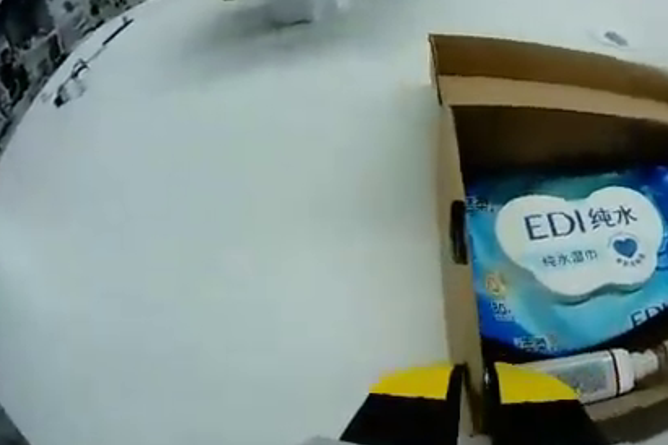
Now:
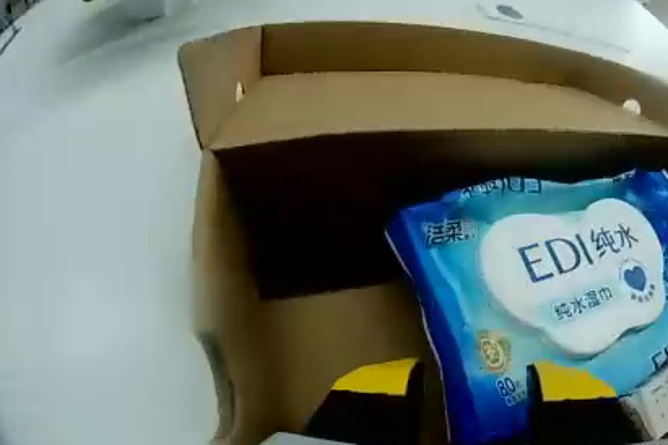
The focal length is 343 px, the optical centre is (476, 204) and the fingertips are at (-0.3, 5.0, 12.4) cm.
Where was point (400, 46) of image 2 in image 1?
[542, 61]
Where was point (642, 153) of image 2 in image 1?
out of view
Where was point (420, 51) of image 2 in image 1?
[557, 66]
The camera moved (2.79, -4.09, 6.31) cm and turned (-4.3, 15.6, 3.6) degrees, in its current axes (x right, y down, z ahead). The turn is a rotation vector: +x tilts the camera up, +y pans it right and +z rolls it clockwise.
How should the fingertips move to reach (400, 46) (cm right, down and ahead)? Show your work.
In image 1: (542, 61)
Lens distortion: too large to triangulate
Depth by eye: about 24.0 cm
Right of the camera: about -5.9 cm
Down from the camera: about -12.2 cm
From the fingertips = (right, down, depth) - fingertips = (-5.9, -12.2, 24.0) - (-0.3, 5.0, 12.4) = (-5.6, -17.2, 11.6) cm
Between the fingers? no
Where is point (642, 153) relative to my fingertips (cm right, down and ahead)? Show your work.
In image 1: out of view, so can't triangulate
Depth by eye: about 20.0 cm
Right of the camera: about 10.6 cm
Down from the camera: about -3.3 cm
From the fingertips = (right, down, depth) - fingertips = (10.6, -3.3, 20.0) - (-0.3, 5.0, 12.4) = (10.9, -8.3, 7.6) cm
Between the fingers? no
